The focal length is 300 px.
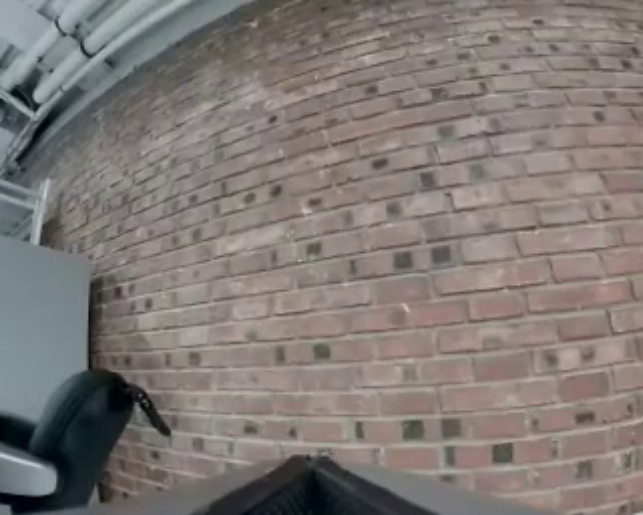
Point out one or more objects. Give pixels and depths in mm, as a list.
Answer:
- case (85, 423): 176 mm

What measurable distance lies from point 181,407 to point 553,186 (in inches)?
41.92

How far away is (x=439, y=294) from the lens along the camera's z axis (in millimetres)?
598

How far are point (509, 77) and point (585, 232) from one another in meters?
0.43

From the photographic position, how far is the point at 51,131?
1.58 m

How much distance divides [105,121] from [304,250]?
52.13 inches

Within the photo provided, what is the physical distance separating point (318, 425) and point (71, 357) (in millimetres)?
806

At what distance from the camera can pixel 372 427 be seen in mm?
563

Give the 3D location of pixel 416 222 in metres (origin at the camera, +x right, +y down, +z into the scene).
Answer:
(0.206, -0.079, 0.653)

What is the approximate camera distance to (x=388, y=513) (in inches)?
2.32

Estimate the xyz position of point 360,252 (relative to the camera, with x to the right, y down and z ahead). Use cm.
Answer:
(8.7, -1.2, 67.5)

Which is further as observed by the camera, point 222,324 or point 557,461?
point 222,324

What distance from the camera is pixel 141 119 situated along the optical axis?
1131mm

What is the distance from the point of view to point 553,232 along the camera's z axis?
55.4 cm

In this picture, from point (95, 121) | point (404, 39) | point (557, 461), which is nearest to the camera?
point (557, 461)

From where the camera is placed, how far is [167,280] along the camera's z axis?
844 mm

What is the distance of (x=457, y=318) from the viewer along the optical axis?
0.57 m

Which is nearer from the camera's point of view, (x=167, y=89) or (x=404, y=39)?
(x=404, y=39)
